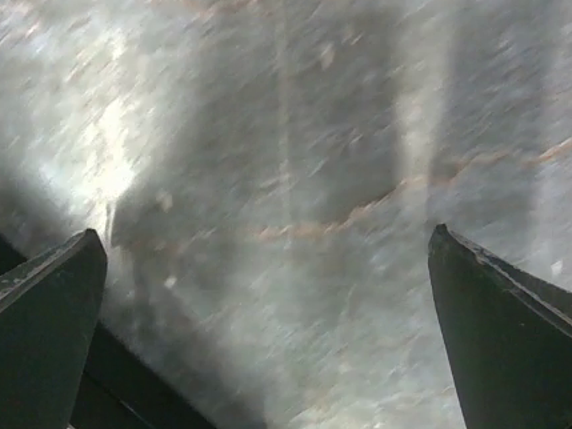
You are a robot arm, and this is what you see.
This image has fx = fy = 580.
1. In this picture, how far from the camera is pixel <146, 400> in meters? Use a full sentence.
Measured from the camera, pixel <146, 400> is 0.171 metres away.
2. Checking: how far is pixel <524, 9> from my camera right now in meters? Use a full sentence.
Measured from the camera, pixel <524, 9> is 0.136 metres away.
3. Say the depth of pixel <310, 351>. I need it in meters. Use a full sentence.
The distance between the camera and pixel <310, 351> comes out to 0.169 metres.
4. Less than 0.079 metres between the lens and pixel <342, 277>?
No.
